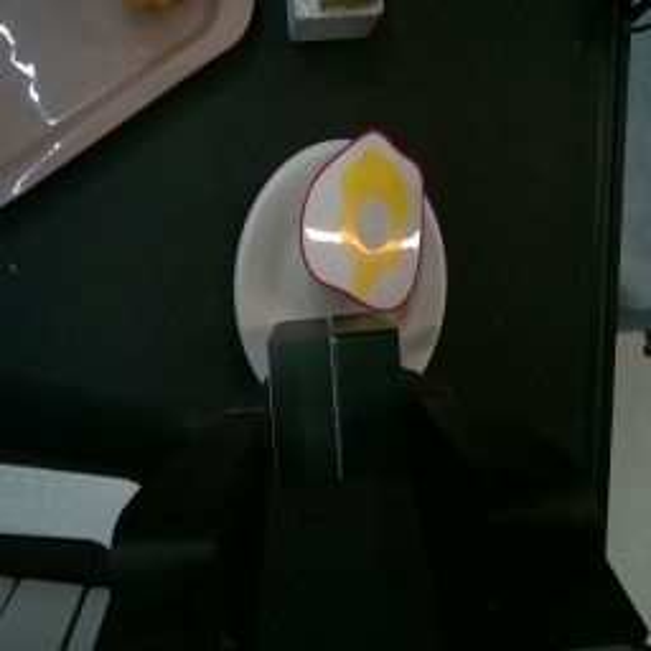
The z-distance from the camera to the spot at pixel [24, 153] is 5.5 inches.
The distance from the camera to the spot at pixel [525, 59] is 7.0 inches.
The spot at pixel [342, 197] sits 5.1 inches from the camera.
